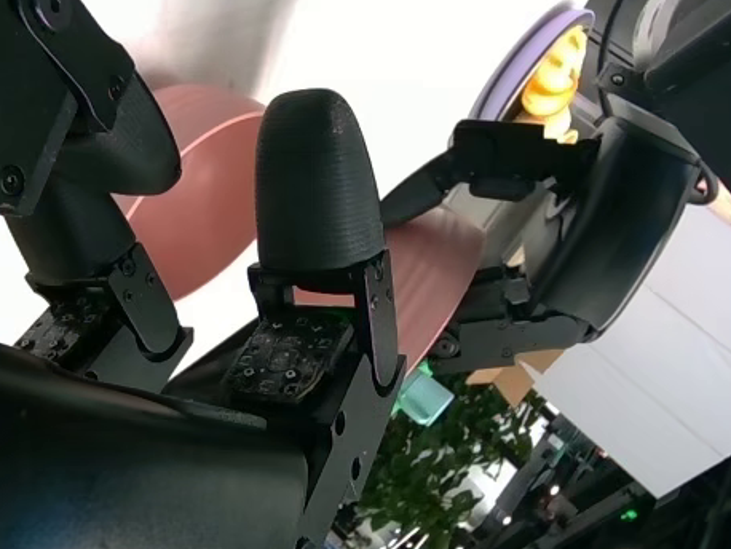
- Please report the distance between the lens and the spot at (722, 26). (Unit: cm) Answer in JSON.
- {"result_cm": 16.1}
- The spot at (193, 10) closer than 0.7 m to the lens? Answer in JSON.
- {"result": true}
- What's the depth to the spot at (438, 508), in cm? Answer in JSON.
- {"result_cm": 358.0}
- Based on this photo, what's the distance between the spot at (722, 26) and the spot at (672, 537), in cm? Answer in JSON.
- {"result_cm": 487.0}
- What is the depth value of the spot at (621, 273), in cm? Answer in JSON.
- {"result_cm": 26.4}
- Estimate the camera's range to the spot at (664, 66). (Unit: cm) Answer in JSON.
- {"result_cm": 17.1}
